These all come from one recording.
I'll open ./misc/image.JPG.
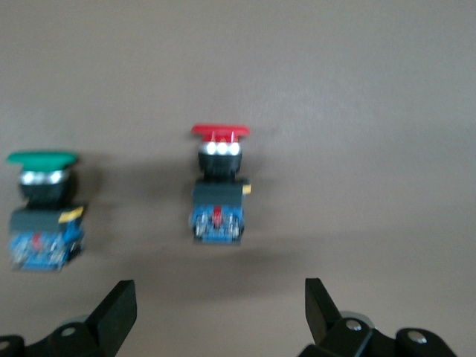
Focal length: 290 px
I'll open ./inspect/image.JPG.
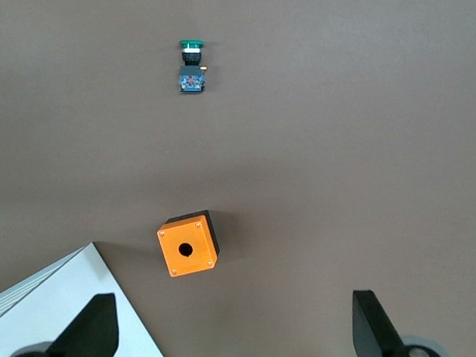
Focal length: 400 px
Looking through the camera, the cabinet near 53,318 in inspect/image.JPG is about 0.546 m away.
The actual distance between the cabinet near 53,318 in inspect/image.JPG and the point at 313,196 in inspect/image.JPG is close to 0.411 m.
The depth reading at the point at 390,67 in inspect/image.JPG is 0.596 m.
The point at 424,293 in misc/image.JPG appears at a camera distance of 0.230 m.
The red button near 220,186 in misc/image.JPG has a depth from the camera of 0.196 m.
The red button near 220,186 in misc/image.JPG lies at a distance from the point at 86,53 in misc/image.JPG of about 0.137 m.
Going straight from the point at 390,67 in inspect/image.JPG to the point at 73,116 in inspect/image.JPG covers 0.518 m.
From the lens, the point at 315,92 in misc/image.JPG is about 0.210 m away.
